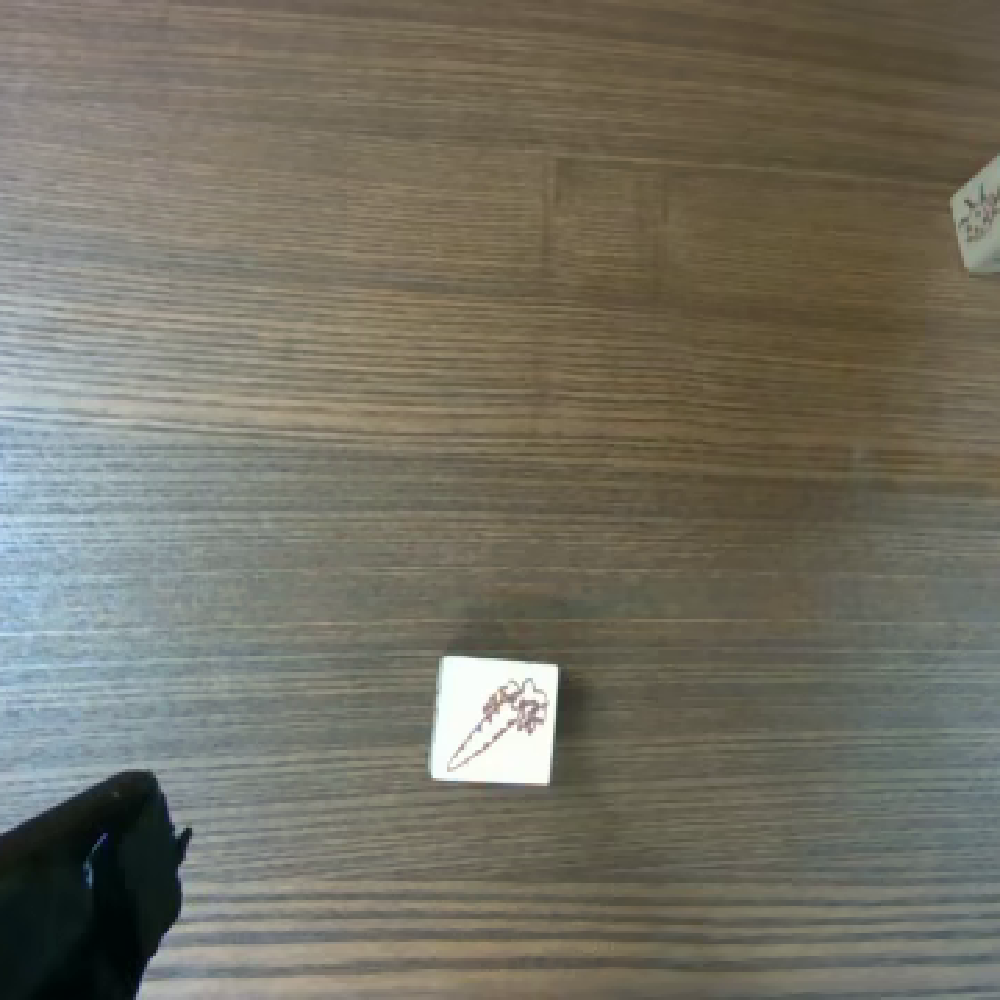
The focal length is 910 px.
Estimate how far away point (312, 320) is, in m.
0.263
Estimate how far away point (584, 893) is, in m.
0.249
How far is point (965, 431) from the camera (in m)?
0.302
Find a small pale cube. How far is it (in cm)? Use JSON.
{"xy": [493, 693], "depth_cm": 22.4}
